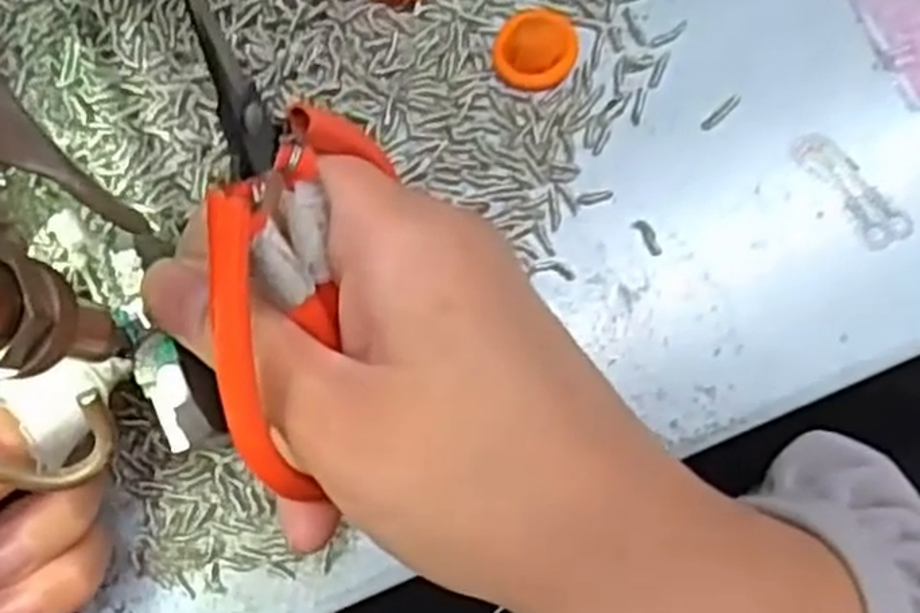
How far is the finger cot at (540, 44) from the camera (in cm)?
23.3
